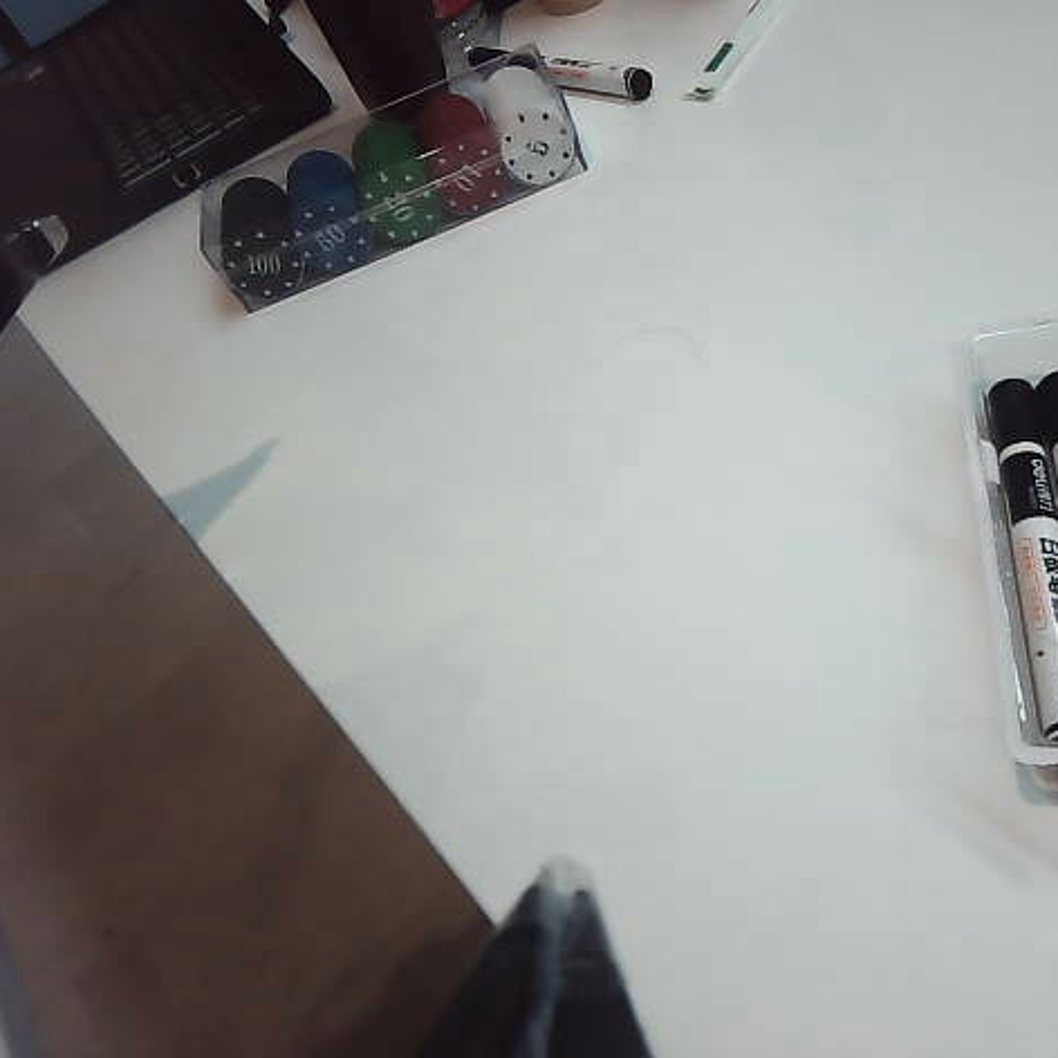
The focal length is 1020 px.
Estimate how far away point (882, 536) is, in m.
0.353
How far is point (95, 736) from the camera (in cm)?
143.0
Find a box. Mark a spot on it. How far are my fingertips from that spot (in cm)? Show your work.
Where the fingertips would meet: pixel (556, 913), depth ≈ 9.6 cm
Box: pixel (321, 207), depth ≈ 53.2 cm
Ahead = object depth - fingertip depth = 53.2 - 9.6 = 43.6 cm
Right of the fingertips ≈ -16.3 cm
Down from the fingertips ≈ -19.8 cm
Total distance = √(ahead² + right² + down²) = √(43.6² + (-16.3)² + (-19.8)²) = 50.6 cm
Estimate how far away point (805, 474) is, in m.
0.380
